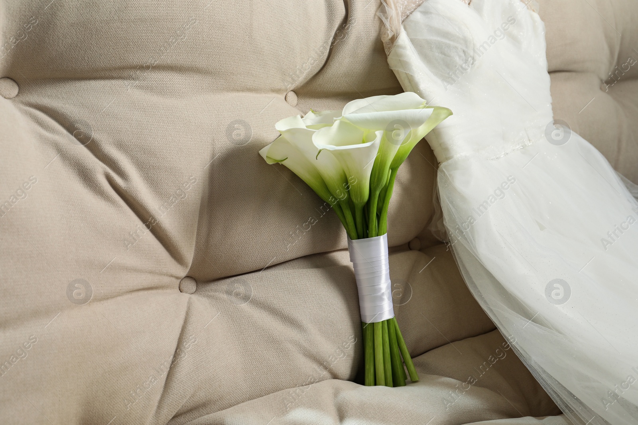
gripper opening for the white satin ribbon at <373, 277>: 4.1 centimeters
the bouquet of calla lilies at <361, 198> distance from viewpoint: 65.9 centimeters
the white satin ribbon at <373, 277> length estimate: 10.2 centimeters
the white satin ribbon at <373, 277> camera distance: 68.4 centimeters
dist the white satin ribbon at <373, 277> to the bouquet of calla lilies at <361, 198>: 9.9 centimeters
